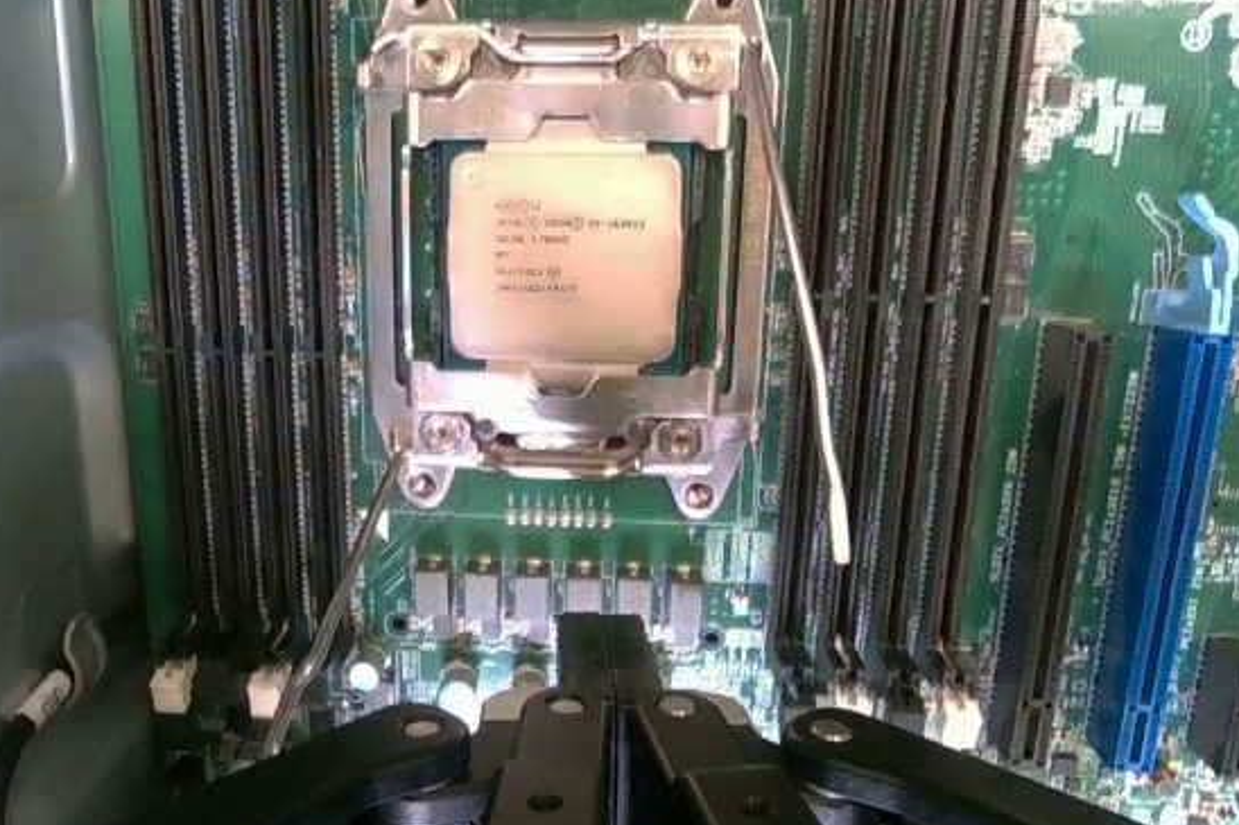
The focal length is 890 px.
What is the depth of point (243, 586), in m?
0.189
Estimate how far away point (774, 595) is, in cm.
17.9
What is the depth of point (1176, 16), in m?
0.153
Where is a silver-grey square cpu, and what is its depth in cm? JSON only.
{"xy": [564, 258], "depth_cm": 16.3}
